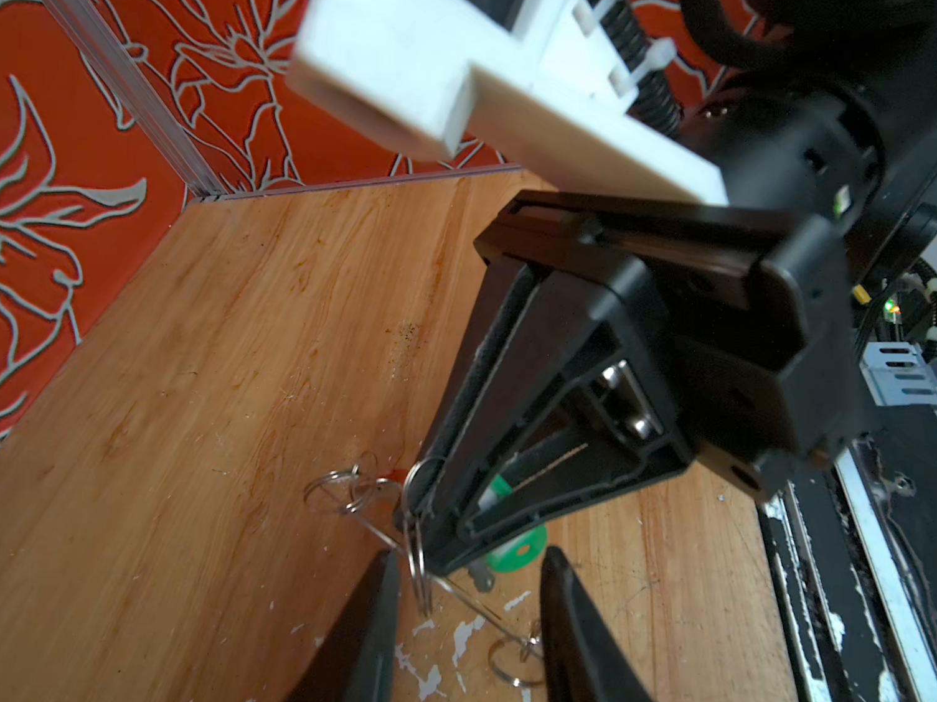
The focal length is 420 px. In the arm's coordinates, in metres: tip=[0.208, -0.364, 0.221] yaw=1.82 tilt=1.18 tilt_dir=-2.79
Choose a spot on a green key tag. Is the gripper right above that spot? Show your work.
Green key tag: at (521, 553)
Spot straight below the gripper: (543, 653)
Offset right in the image ≈ 0.009 m (measured parallel to the ground, though from here the point appears left of the landing spot)
Offset up in the image ≈ 0.013 m
Image right, in the arm's axes = (cos(yaw), sin(yaw)) = (cos(1.82), sin(1.82)) = (-0.247, 0.969)
Image up, in the arm's axes = (-sin(yaw), cos(yaw)) = (-0.969, -0.247)
Move = offset right · image right + offset up · image up = 0.009 · (-0.247, 0.969) + 0.013 · (-0.969, -0.247) = (-0.015, 0.006) m
New position = tip + move = (0.208, -0.364) + (-0.015, 0.006) = (0.193, -0.358) m
Length of the move = √((-0.015)² + 0.006²) = 0.016 m
Lined up (within 0.02 m)? 0.016 < 0.02, so yes
